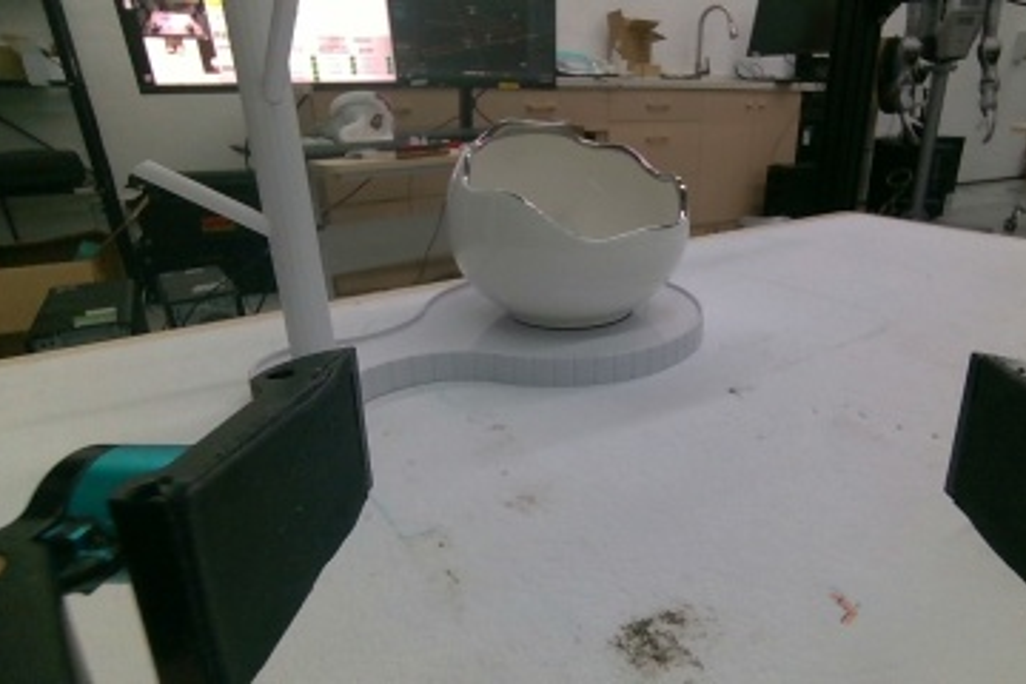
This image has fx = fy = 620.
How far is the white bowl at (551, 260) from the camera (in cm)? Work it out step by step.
Actual size: about 12.5 cm
Edge pixels: (447, 188), (670, 268)
Size in pixels = sqrt((670 - 447)^2 + (268 - 188)^2) = 237 px
Depth = focal length * actual size / size in pixels = 620 * 12.5 / 237 = 32.7 cm
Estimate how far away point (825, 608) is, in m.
0.169
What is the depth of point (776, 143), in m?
3.434
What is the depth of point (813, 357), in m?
0.352
